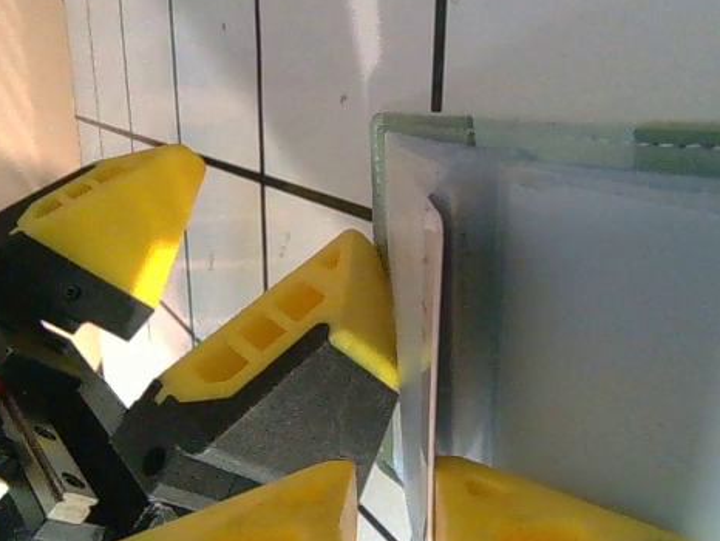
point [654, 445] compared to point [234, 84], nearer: Point [654, 445]
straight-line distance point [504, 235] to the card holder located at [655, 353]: 3.5 centimetres
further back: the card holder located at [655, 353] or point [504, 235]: Point [504, 235]
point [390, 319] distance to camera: 15.3 centimetres
